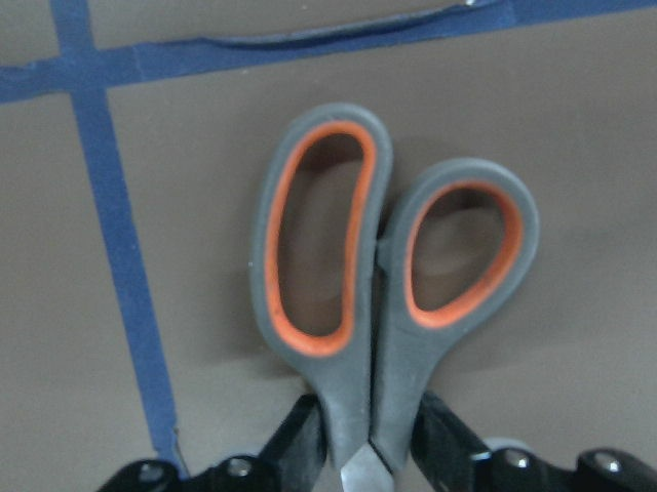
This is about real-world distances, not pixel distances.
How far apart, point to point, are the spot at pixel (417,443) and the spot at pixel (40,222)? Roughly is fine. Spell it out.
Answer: thirteen centimetres
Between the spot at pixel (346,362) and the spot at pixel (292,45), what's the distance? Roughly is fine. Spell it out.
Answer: nine centimetres
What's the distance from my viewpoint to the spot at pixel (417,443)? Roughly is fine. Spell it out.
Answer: fourteen centimetres
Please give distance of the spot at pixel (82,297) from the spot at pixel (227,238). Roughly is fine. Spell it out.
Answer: five centimetres
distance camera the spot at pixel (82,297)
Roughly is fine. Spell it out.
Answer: fourteen centimetres
